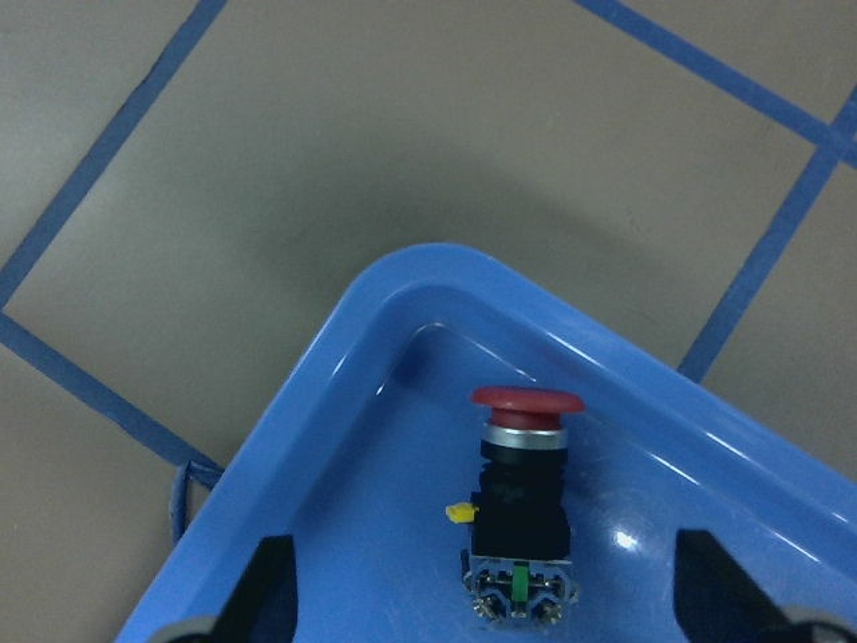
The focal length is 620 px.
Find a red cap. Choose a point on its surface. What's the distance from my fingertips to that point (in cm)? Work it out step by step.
Where the fingertips would meet: pixel (480, 546), depth ≈ 16.0 cm
Red cap: pixel (533, 409), depth ≈ 19.6 cm
Ahead = object depth − fingertip depth = 19.6 − 16.0 = 3.6 cm
Right of the fingertips ≈ 2.0 cm
Down from the fingertips ≈ -3.1 cm
Straight-line distance = √(ahead² + right² + down²) = √(3.6² + 2.0² + (-3.1)²) = 5.2 cm
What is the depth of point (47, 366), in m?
0.240
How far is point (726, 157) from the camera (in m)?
0.245
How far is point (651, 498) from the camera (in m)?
0.225
